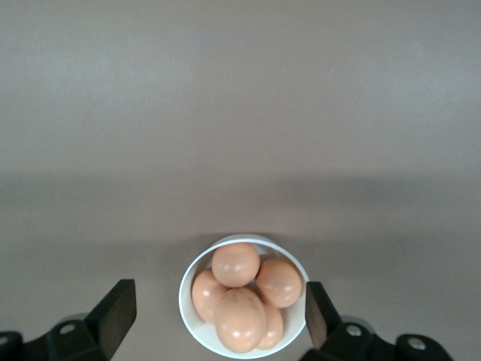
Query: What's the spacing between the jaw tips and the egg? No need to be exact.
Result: 8 centimeters, roughly.
